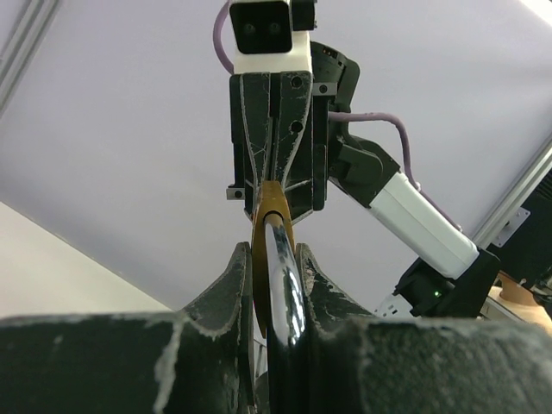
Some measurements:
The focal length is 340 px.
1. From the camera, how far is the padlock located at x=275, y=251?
9.7 cm
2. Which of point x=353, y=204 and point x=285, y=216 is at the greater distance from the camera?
point x=353, y=204
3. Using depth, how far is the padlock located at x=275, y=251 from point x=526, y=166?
82.5 cm
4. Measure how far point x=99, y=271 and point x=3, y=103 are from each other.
41.7 cm
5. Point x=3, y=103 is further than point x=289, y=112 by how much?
48.4 cm
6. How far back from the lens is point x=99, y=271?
67.0 cm
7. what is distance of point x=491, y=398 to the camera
3.0 cm
